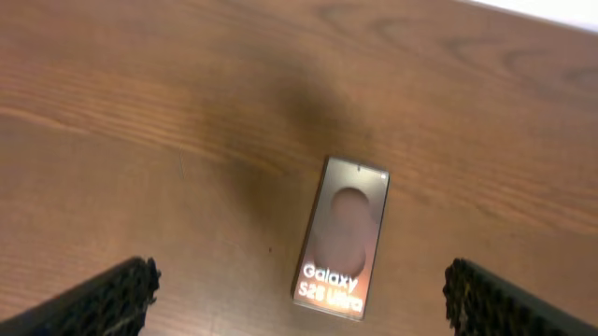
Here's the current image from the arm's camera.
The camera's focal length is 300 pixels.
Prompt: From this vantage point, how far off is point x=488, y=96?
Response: I'd say 422mm.

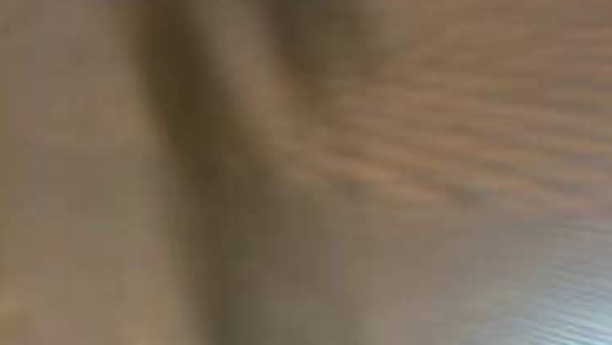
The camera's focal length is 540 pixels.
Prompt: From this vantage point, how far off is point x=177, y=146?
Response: I'd say 470mm.

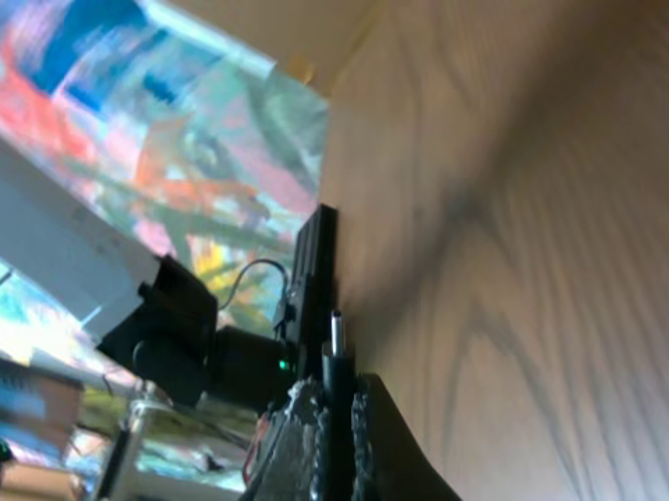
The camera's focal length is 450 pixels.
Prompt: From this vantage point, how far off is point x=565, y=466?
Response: I'd say 168mm.

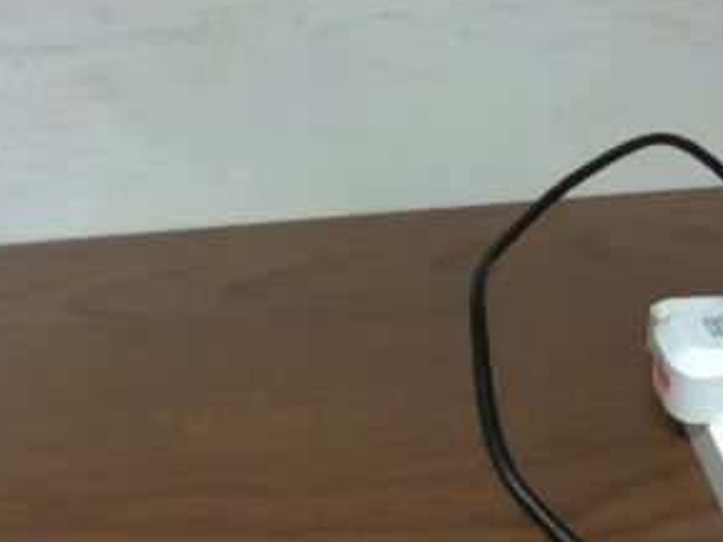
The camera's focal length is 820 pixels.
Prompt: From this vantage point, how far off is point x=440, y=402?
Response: I'd say 408mm.

